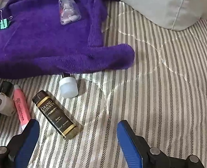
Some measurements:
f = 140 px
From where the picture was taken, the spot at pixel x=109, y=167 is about 146 mm away.
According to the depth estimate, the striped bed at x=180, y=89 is 180 mm from the camera.
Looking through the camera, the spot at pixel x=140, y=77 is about 194 mm away.
